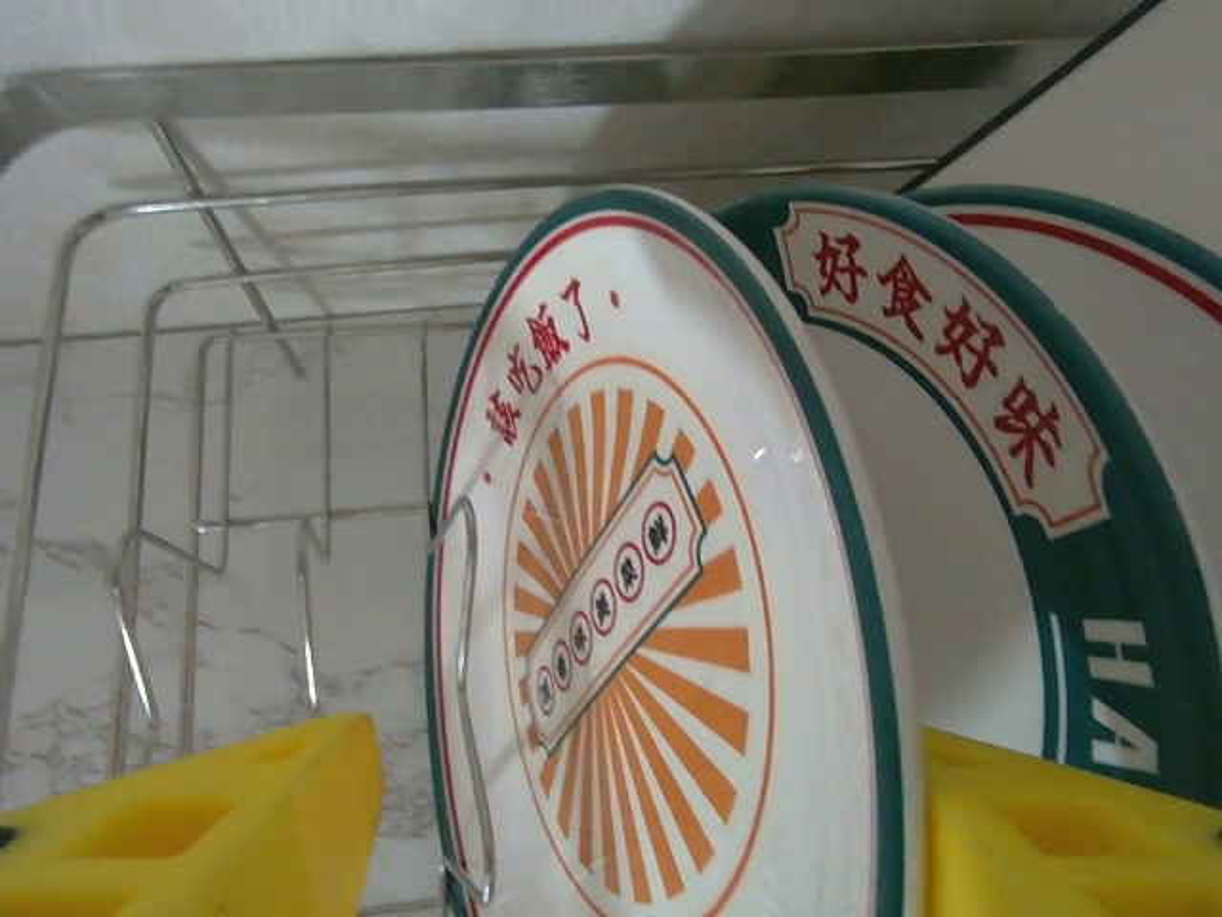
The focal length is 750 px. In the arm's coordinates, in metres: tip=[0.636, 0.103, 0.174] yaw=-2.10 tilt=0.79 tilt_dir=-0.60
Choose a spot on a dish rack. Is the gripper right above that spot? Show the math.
Dish rack: at (249, 383)
Going straight down, the gripper lands at: (595, 751)
Offset right in the image: about -0.120 m
Offset up in the image: about 0.120 m
Image right, in the arm's axes = (cos(yaw), sin(yaw)) = (cos(-2.10), sin(-2.10)) = (-0.505, -0.863)
Image up, in the arm's axes = (-sin(yaw), cos(yaw)) = (0.863, -0.505)
Move = offset right * image right + offset up * image up = -0.120 * (-0.505, -0.863) + 0.120 * (0.863, -0.505) = (0.164, 0.043) m
Goal = tip + move = (0.636, 0.103) + (0.164, 0.043) = (0.800, 0.146) m
Distance to move = sqrt(0.164^2 + 0.043^2) = 0.170 m
Lined up (within 0.02 m)? 0.170 >= 0.02, so no
